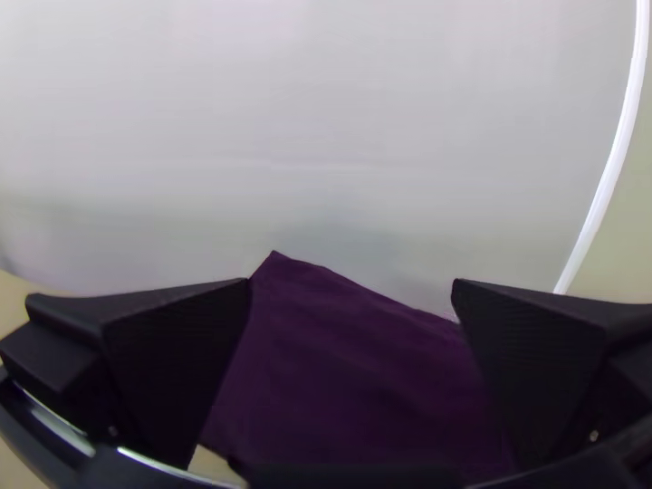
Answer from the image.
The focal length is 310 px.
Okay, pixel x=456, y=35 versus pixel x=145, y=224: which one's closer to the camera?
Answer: Pixel x=456, y=35
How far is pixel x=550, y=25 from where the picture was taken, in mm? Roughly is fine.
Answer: 244 mm
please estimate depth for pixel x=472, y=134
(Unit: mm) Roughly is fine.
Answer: 338 mm
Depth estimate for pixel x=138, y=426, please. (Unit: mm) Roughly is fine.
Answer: 51 mm
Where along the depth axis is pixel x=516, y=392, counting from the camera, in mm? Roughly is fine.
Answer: 62 mm
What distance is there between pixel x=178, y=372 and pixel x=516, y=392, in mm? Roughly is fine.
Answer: 84 mm
